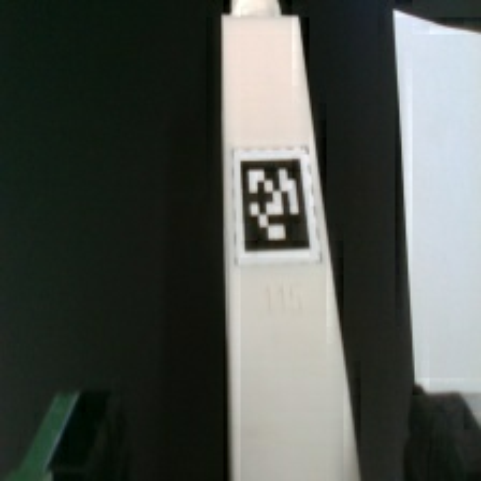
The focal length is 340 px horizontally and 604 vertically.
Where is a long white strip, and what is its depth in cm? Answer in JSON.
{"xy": [290, 417], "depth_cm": 8.2}
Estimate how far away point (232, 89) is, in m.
0.119
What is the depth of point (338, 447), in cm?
8.0
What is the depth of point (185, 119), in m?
0.155
